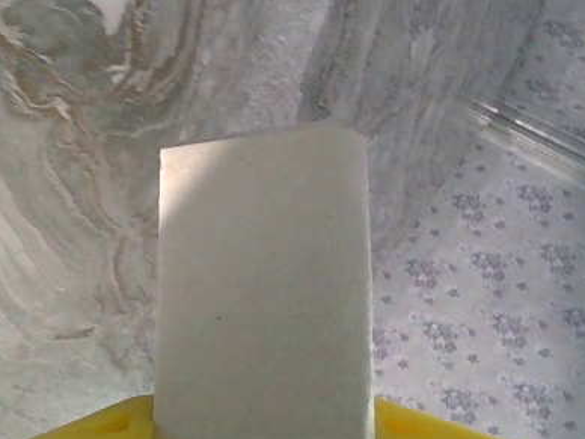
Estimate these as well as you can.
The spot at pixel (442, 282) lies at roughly 814 mm from the camera.
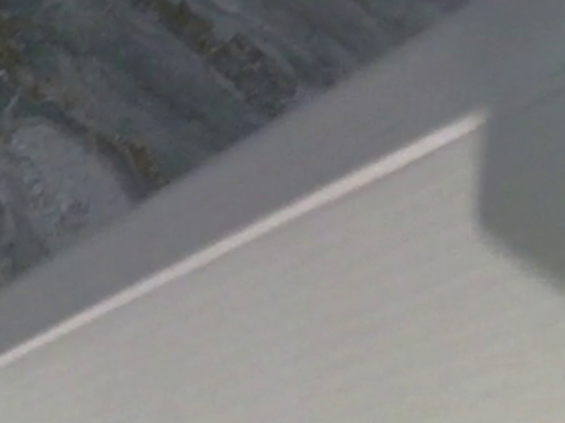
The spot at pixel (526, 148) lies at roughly 130 mm from the camera.
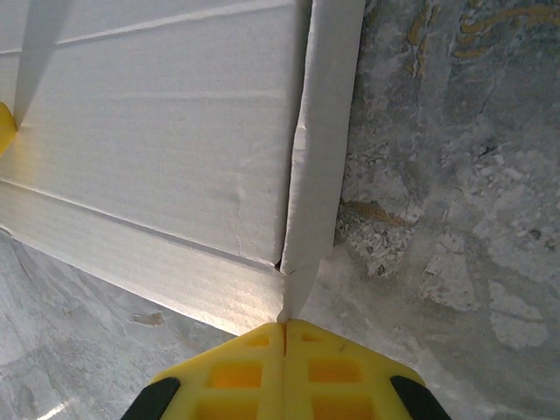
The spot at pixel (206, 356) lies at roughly 72 mm from the camera.
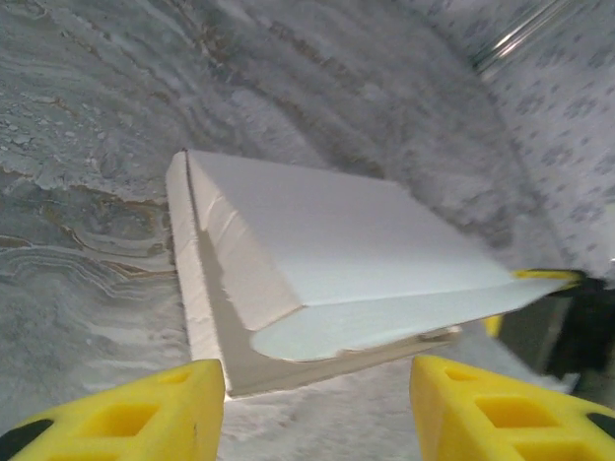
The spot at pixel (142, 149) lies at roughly 233 mm from the camera.
